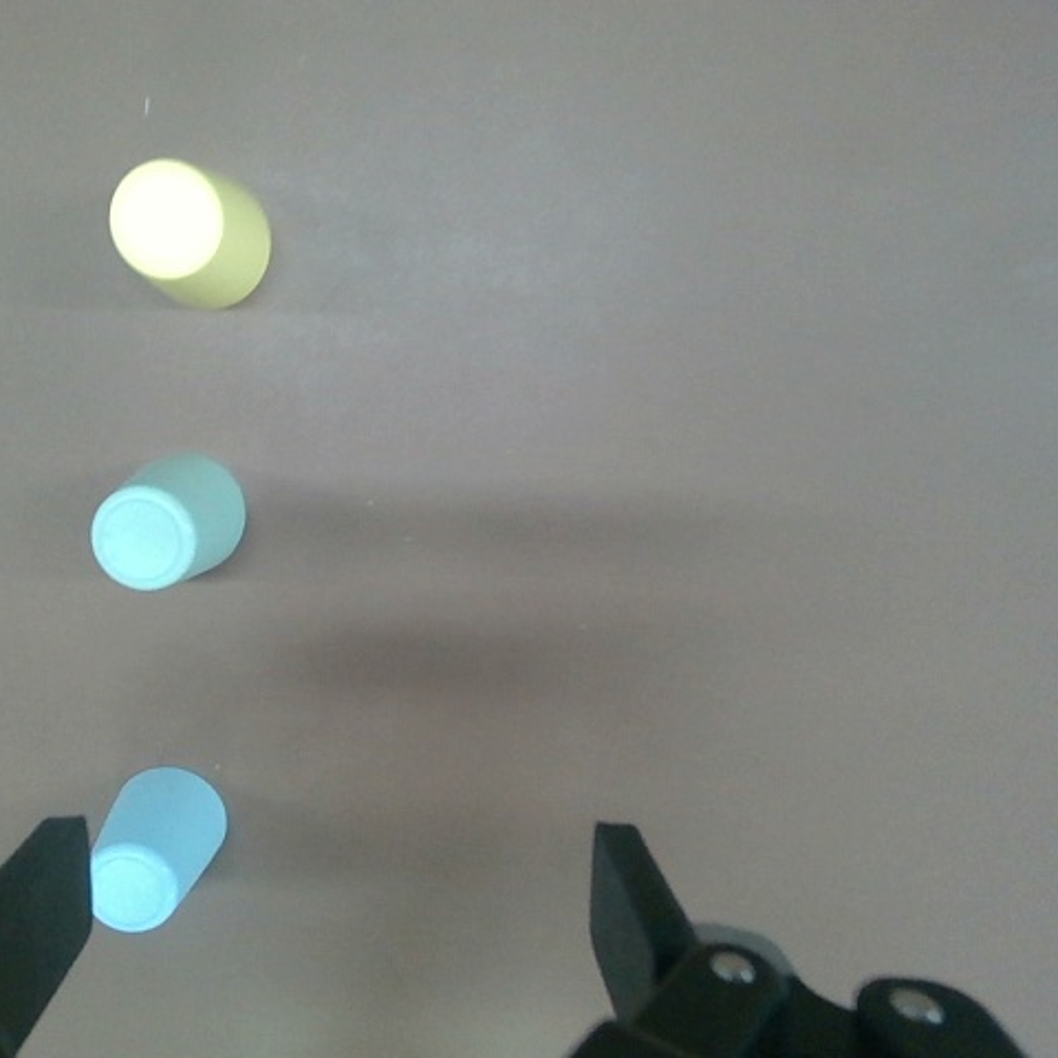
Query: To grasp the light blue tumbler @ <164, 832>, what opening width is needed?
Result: approximately 6.3 centimetres
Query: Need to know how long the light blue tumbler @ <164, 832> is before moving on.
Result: approximately 10.2 centimetres
